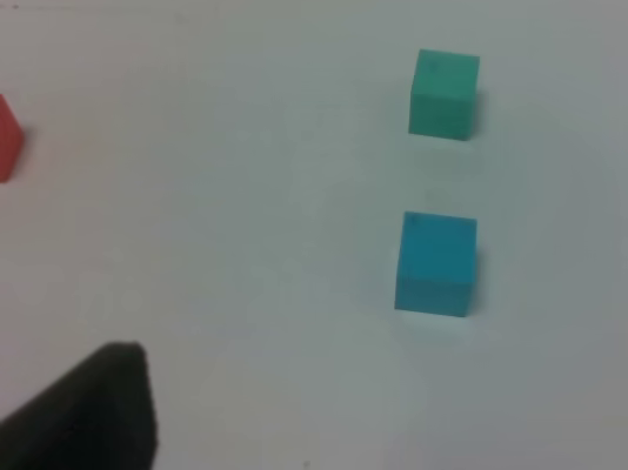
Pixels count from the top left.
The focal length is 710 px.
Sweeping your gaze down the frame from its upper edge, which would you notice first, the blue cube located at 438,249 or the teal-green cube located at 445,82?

the teal-green cube

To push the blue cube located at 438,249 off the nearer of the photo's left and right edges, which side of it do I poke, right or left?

left

